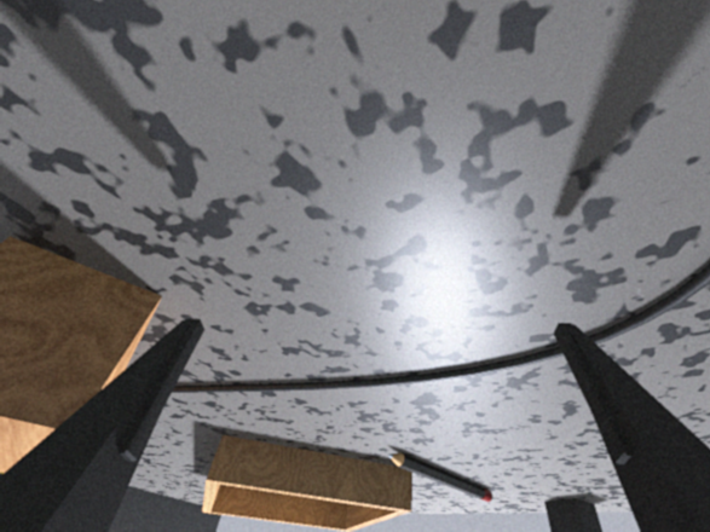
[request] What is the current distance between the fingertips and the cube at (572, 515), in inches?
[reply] 13.8 in
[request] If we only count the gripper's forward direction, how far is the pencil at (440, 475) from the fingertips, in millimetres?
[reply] 45 mm
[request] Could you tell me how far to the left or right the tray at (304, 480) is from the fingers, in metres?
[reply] 0.058 m to the left
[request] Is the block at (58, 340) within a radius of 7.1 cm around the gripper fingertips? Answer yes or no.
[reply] No
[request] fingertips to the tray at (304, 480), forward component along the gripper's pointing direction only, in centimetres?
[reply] 3.6 cm
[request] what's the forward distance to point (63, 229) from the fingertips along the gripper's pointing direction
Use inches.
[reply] 1.1 in
